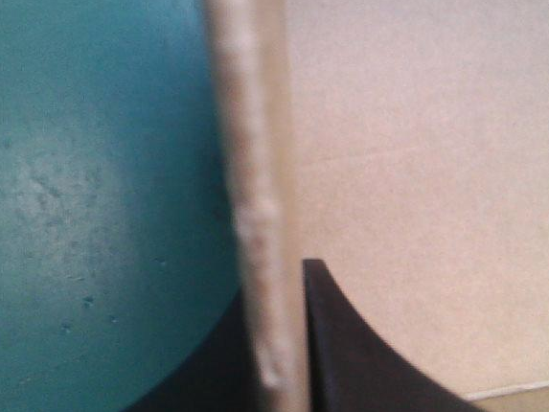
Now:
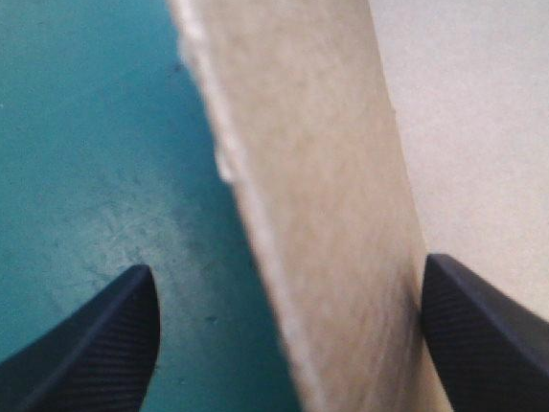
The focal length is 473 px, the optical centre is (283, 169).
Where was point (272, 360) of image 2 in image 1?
[213, 312]
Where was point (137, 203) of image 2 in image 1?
[106, 118]
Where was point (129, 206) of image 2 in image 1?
[96, 120]
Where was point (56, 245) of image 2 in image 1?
[2, 145]
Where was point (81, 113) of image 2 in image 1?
[64, 4]
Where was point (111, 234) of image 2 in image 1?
[69, 146]
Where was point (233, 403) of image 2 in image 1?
[162, 349]
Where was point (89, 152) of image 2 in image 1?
[63, 50]
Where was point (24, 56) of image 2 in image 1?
out of view
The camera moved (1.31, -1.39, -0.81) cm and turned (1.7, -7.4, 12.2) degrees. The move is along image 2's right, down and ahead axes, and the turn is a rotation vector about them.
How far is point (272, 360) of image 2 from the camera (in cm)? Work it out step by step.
In image 1: (213, 312)
Lens distortion: small
With the camera's turn undone = (213, 312) rotated by (-1.7, 7.4, -12.2) degrees = (307, 332)
Parallax in x = 307 − 272 = 35 px
Pixels from centre = 307 − 283 = 24 px
Depth = (focal length × move right − pixels from centre × move ahead) ÷ parallax = (473 × 1.31 − 24 × (-0.81)) ÷ 35 = (619.63 − (-19.44)) ÷ 35 = 639.07 ÷ 35 = 18.3 cm
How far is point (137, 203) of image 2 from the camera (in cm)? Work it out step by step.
In image 1: (106, 118)
Lens distortion: small
With the camera's turn undone = (106, 118) rotated by (-1.7, 7.4, -12.2) degrees = (168, 164)
Parallax in y = 164 − 203 = -39 px
Pixels from centre = 164 − 169 = -5 px
Depth = (focal length × move down − pixels from centre × move ahead) ÷ parallax = (473 × (-1.39) − (-5) × (-0.81)) ÷ (-39) = (-657.47 − 4.05) ÷ (-39) = -661.52 ÷ (-39) = 17.0 cm
